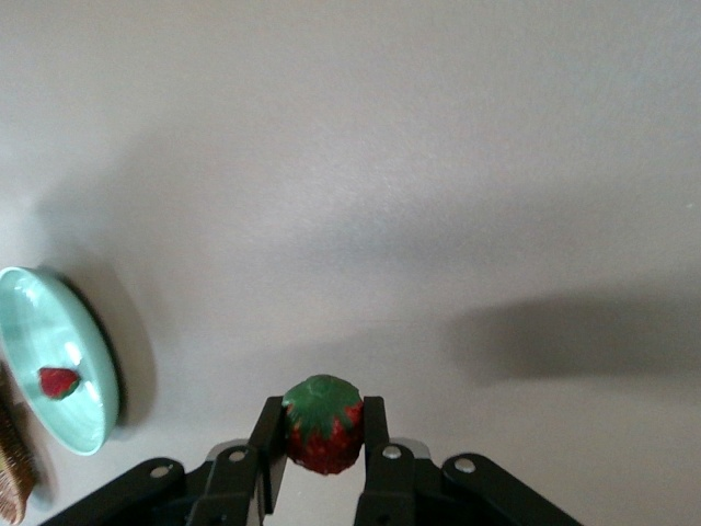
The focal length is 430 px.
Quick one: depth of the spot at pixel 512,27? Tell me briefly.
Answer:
156 millimetres or so.
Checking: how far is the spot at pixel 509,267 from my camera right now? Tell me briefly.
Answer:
Estimated at 179 millimetres.
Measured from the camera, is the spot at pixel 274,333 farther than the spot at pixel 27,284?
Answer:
No.
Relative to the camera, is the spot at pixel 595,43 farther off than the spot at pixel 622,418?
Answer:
No.
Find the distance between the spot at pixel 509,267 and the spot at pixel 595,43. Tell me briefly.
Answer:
Around 87 millimetres, point to point.
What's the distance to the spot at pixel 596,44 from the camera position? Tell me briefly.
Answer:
Its depth is about 144 millimetres.
